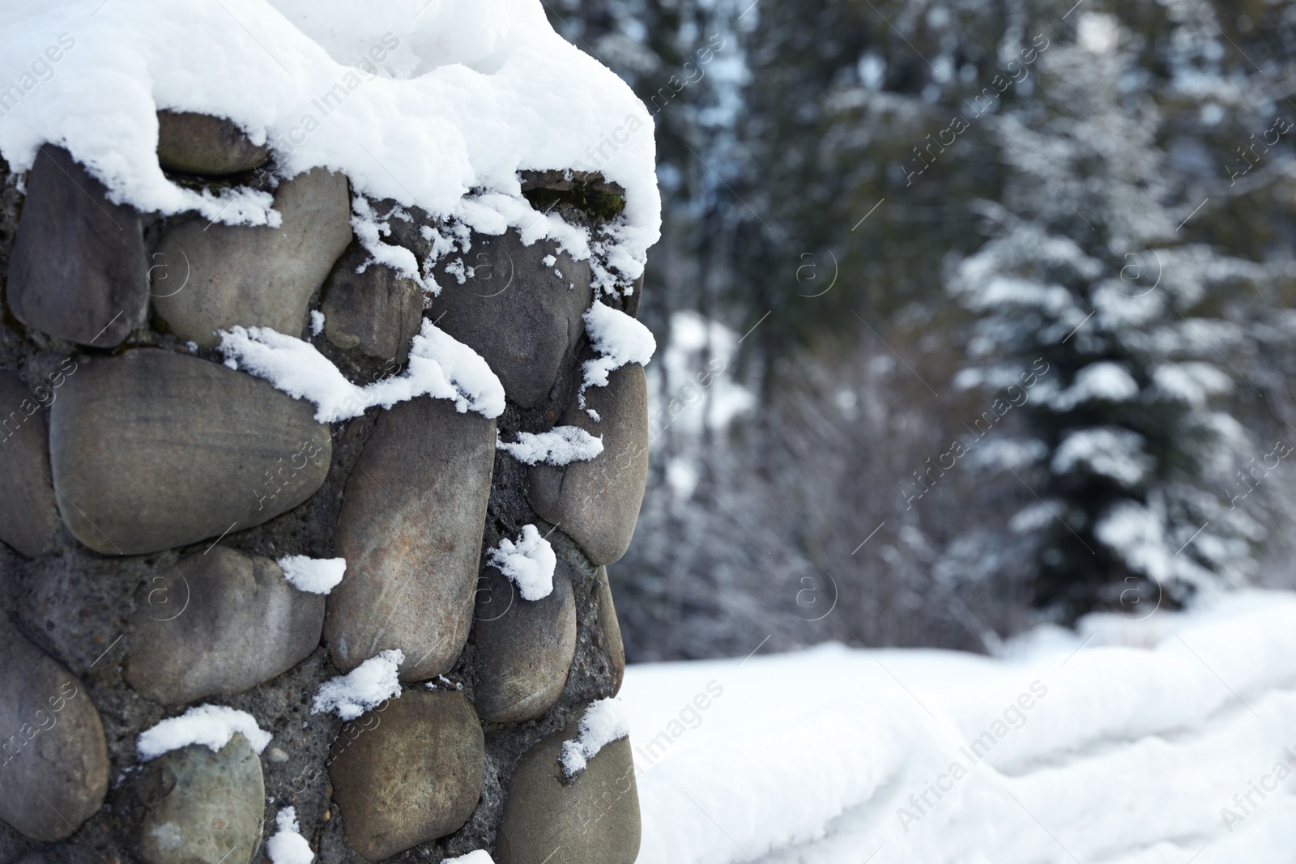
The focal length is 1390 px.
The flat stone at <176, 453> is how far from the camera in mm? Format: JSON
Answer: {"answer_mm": 881}
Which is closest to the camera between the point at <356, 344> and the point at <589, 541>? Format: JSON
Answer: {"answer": "point at <356, 344>"}
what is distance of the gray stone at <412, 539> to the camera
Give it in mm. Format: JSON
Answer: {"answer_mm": 1003}
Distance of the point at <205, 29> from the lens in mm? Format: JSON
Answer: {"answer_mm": 892}
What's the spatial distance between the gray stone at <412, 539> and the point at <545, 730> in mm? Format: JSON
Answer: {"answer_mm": 221}
